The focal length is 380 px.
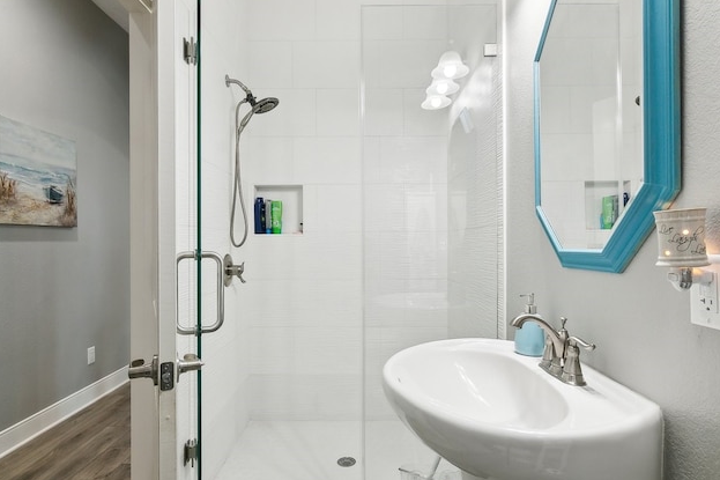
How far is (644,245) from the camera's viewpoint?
80cm

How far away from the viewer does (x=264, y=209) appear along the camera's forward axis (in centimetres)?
236

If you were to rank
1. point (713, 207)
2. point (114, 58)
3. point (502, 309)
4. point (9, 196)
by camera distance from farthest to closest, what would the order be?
point (114, 58) → point (9, 196) → point (502, 309) → point (713, 207)

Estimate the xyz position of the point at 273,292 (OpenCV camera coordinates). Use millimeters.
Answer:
(-544, 327, 2369)

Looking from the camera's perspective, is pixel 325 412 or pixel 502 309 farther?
pixel 325 412

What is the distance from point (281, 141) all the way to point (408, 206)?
111 cm

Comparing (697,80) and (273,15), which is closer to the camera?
(697,80)

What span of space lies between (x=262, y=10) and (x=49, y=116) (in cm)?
143

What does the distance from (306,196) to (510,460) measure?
6.35ft

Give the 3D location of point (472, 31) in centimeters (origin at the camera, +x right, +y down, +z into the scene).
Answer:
(48, -89, 162)

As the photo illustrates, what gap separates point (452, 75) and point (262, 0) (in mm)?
1470

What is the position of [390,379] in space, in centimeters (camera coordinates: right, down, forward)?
(8, 35, 95)

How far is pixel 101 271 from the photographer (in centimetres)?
267

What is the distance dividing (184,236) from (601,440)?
1336 millimetres

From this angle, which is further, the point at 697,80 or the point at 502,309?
the point at 502,309

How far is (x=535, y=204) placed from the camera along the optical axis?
1.30 metres

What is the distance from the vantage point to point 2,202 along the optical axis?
196cm

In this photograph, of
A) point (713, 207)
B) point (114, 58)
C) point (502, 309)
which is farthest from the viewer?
point (114, 58)

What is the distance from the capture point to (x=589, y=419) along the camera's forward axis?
0.71 m

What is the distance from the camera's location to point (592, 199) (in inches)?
39.3

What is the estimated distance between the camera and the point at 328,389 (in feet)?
7.68

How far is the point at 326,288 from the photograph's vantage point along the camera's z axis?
2366mm

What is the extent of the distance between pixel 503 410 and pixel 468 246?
28.8 inches
